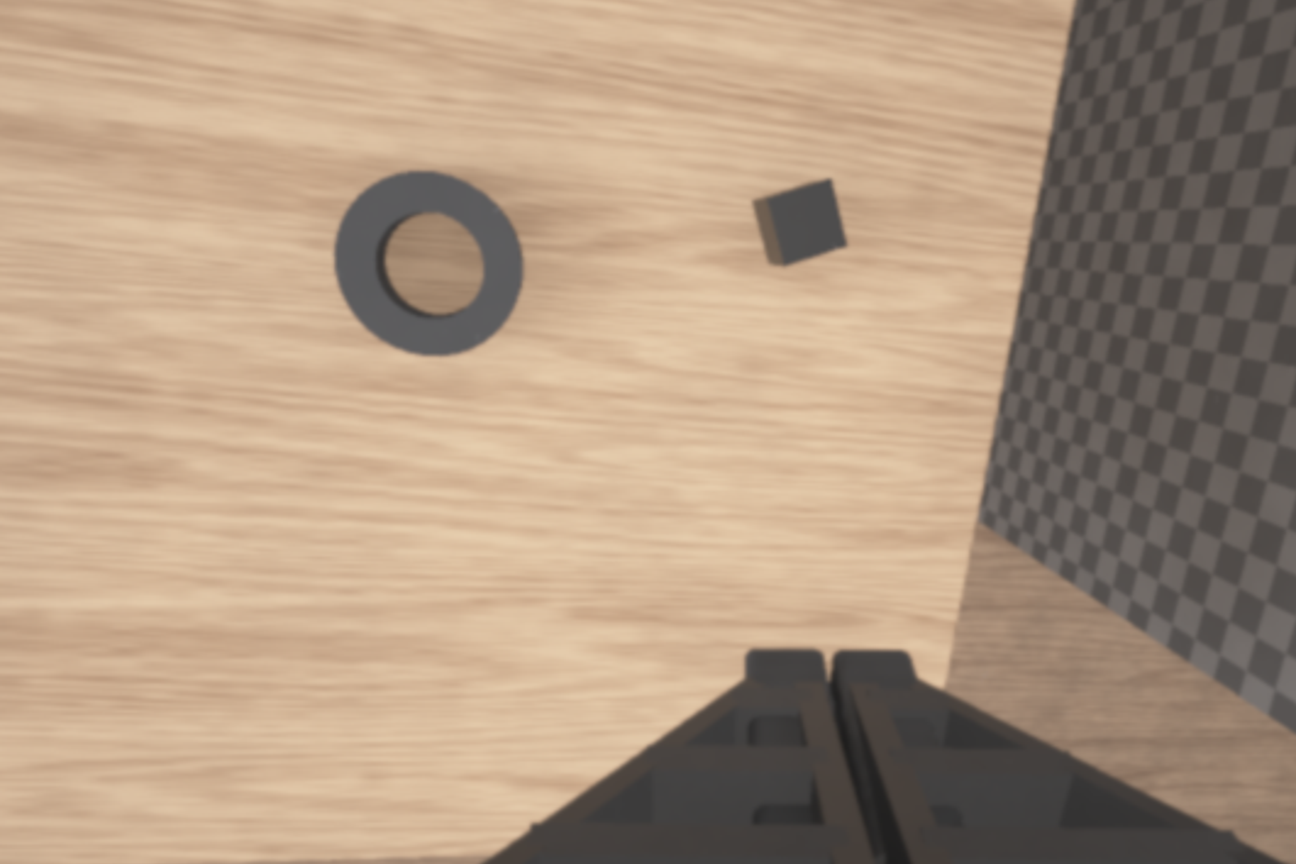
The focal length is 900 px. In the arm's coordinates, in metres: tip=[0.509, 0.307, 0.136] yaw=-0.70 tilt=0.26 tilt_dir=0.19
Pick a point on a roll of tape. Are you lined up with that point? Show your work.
Roll of tape: at (377, 286)
Spot straight below the gripper: (632, 382)
Gap right in the image ≈ -0.080 m
Gap up in the image ≈ 0.033 m
Image right, in the arm's axes = (cos(yaw), sin(yaw)) = (cos(-0.70), sin(-0.70)) = (0.765, -0.644)
Image up, in the arm's axes = (-sin(yaw), cos(yaw)) = (0.644, 0.765)
Move = gap right * image right + gap up * image up = -0.080 * (0.765, -0.644) + 0.033 * (0.644, 0.765) = (-0.040, 0.077) m
Target = tip + move = (0.509, 0.307) + (-0.040, 0.077) = (0.469, 0.384) m
Distance to move = sqrt((-0.040)^2 + 0.077^2) = 0.087 m
Lined up (within 0.02 m)? 0.087 >= 0.02, so no
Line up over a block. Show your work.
Block: at (799, 223)
Spot straight below the gripper: (632, 382)
Gap right in the image ≈ 0.052 m
Gap up in the image ≈ 0.054 m
Image right, in the arm's axes = (cos(yaw), sin(yaw)) = (cos(-0.70), sin(-0.70)) = (0.765, -0.644)
Image up, in the arm's axes = (-sin(yaw), cos(yaw)) = (0.644, 0.765)
Move = gap right * image right + gap up * image up = 0.052 * (0.765, -0.644) + 0.054 * (0.644, 0.765) = (0.075, 0.008) m
Target = tip + move = (0.509, 0.307) + (0.075, 0.008) = (0.584, 0.315) m
Distance to move = sqrt(0.075^2 + 0.008^2) = 0.075 m
Lined up before the move (within 0.02 m)? 0.075 >= 0.02, so no
